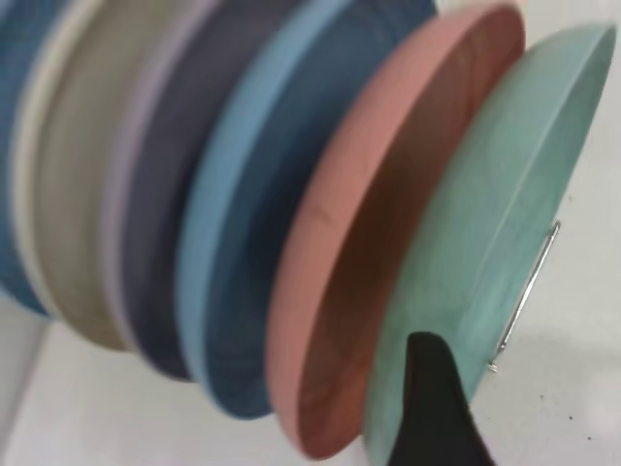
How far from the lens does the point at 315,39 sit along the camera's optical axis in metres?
0.185

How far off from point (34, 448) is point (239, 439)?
0.509 ft

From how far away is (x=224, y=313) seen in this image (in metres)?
0.230

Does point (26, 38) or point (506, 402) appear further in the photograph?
point (506, 402)

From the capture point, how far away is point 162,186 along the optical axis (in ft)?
0.676

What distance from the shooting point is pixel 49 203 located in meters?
0.220

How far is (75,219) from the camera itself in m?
0.233

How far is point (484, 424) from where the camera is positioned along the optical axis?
34.2 centimetres

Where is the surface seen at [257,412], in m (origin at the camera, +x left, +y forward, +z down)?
(0.025, 0.251, 0.073)

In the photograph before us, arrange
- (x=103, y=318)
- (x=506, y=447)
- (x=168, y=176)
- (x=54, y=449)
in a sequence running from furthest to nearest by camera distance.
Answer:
(x=54, y=449), (x=506, y=447), (x=103, y=318), (x=168, y=176)

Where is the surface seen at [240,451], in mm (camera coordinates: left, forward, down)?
(49, 379, 134)

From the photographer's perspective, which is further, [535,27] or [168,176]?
[535,27]

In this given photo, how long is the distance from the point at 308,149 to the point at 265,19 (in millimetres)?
50

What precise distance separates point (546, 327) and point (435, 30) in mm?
211

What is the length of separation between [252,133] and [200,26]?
0.046 m

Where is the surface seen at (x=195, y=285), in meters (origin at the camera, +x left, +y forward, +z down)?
(0.038, 0.188, 0.014)

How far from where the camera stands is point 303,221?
0.574 feet

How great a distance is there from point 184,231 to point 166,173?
2.5cm

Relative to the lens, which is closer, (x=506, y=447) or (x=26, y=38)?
(x=26, y=38)

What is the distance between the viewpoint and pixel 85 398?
16.36 inches

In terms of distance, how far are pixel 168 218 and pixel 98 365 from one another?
0.244 metres

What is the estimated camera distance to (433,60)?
0.174m

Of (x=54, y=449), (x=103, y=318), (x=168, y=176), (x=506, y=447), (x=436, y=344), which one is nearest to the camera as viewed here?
(x=436, y=344)
